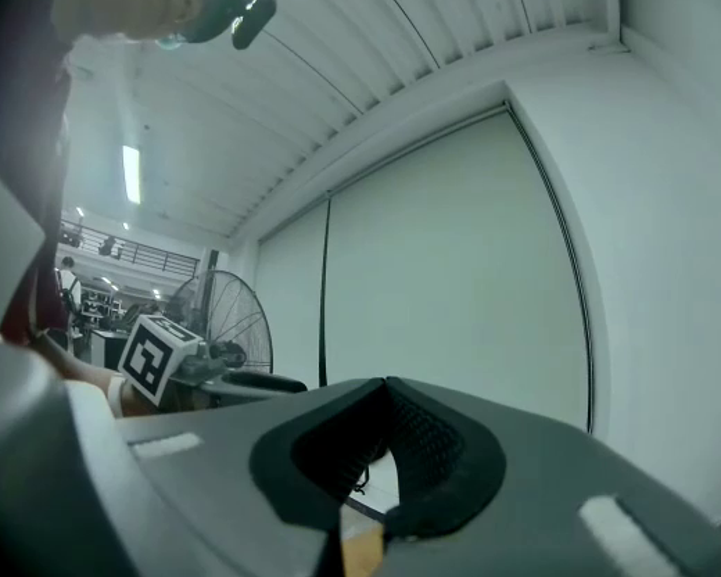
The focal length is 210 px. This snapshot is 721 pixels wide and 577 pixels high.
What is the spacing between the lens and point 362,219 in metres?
1.637

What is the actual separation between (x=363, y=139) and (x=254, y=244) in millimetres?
2528

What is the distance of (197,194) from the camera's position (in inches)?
95.66

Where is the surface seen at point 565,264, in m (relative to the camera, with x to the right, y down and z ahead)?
(0.921, -0.097, 0.688)

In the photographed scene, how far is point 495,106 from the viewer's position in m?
0.919

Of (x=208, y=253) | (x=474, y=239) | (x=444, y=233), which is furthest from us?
(x=208, y=253)

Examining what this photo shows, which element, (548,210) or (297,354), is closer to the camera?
(548,210)

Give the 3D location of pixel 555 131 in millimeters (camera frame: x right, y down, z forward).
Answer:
(892, -732, 571)

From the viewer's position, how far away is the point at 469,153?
42.34 inches

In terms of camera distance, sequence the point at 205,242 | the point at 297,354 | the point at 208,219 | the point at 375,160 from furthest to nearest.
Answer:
the point at 205,242 → the point at 208,219 → the point at 297,354 → the point at 375,160

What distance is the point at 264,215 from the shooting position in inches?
102.13

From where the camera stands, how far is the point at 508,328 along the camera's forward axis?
0.841 metres

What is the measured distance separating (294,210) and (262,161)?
672 millimetres

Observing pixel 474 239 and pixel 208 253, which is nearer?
pixel 474 239

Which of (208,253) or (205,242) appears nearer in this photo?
(205,242)

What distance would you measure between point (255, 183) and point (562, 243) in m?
2.994

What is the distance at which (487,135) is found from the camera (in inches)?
39.10

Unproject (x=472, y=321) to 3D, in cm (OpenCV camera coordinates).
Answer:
(56.0, 17.2, 96.6)

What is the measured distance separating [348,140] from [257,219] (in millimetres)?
1825

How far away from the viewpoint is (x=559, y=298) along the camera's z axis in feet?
2.277

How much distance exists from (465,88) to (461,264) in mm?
1158

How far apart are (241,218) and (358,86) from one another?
274.2 centimetres

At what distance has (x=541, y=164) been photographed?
76.5cm
